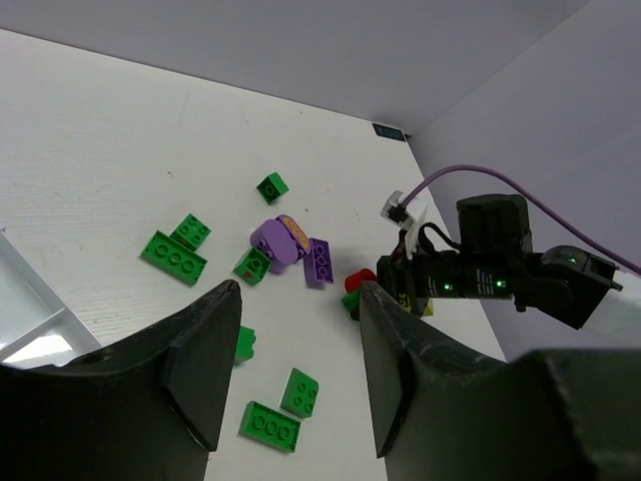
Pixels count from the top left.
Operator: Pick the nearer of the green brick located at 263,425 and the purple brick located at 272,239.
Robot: The green brick.
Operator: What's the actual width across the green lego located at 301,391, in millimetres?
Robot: 37 mm.
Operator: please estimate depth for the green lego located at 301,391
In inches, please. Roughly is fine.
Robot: 17 in.
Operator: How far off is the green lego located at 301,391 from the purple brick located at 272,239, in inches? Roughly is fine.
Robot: 7 in.
